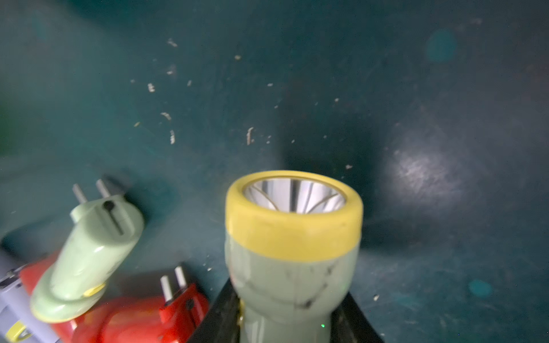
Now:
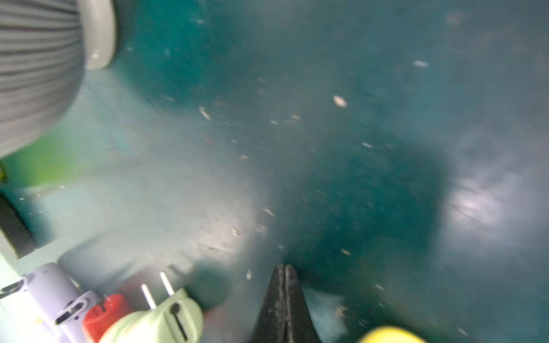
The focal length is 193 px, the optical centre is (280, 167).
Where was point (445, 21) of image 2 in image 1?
out of view
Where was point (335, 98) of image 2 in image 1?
out of view
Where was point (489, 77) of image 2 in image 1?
out of view
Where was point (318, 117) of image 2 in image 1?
out of view
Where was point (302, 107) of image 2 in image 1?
out of view
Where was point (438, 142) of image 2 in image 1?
out of view
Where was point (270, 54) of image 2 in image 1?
out of view
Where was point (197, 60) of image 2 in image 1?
out of view
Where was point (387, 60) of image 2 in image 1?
out of view
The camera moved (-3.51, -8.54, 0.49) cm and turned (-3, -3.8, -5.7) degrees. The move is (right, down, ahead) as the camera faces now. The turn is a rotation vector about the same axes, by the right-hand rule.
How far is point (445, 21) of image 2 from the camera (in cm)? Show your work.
In image 1: out of view, so can't triangulate
Depth ≈ 4.6 cm
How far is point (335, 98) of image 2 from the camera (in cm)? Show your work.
In image 1: out of view, so can't triangulate
Depth ≈ 6.2 cm
